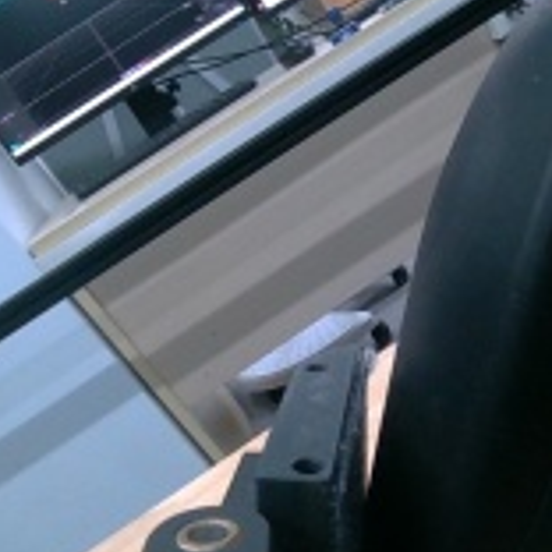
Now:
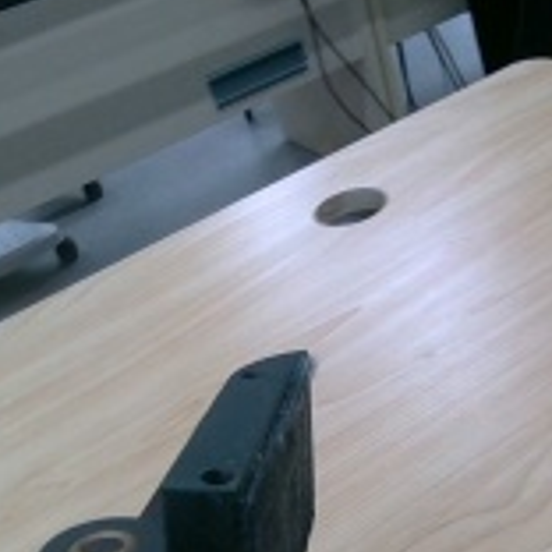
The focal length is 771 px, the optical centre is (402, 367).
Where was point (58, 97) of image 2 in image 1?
[360, 200]
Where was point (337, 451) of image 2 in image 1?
out of view
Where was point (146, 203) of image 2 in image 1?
hidden
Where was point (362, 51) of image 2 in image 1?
out of view
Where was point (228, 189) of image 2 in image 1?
hidden
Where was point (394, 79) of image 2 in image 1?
out of view
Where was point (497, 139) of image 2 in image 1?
out of view
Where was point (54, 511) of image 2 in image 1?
out of view
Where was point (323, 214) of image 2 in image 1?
out of view
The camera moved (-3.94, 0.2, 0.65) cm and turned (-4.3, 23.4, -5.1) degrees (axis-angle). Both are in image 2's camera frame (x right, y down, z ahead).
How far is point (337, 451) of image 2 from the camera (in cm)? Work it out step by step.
In image 1: out of view, so can't triangulate
Estimated depth: about 34.0 cm
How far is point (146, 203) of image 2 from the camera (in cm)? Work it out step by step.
In image 1: hidden, so can't triangulate
Estimated depth: about 202.9 cm
